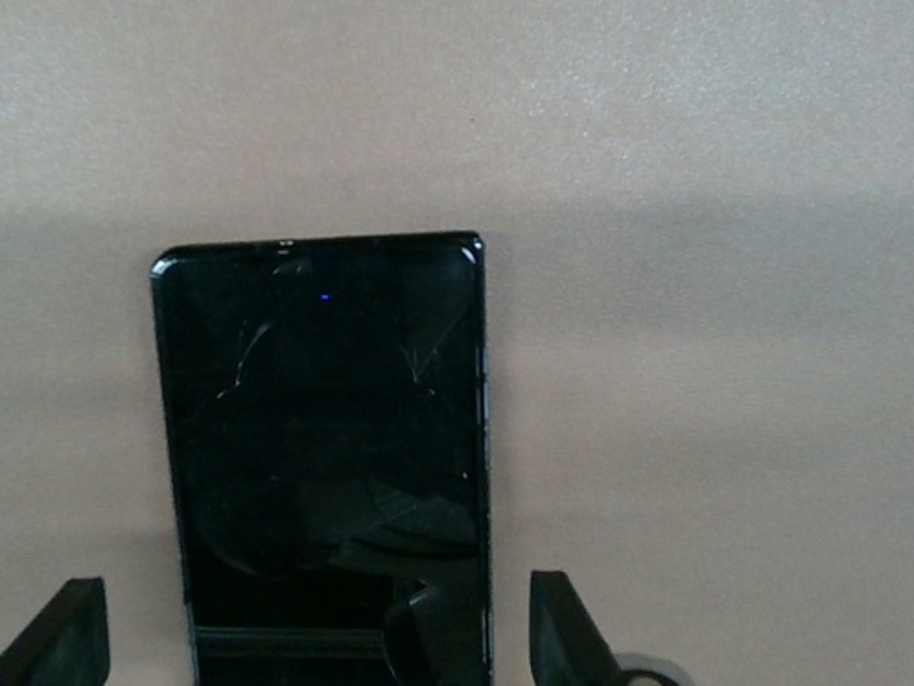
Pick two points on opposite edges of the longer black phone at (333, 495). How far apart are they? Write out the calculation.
True span ≈ 7.0 cm
Edges: (174, 500), (487, 491)
Span in pixels = √((487 - 174)² + (500 - 491)²) = 313 px
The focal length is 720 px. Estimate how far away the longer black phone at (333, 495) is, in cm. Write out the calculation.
Depth = focal length × true span / span in pixels = 720 × 7.0 / 313 = 16.1 cm
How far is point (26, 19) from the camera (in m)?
0.145
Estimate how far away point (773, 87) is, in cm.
15.5
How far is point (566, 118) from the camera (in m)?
0.154
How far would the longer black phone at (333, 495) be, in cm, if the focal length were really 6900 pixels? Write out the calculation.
Depth = focal length × true span / span in pixels = 6900 × 7.0 / 313 = 154.3 cm
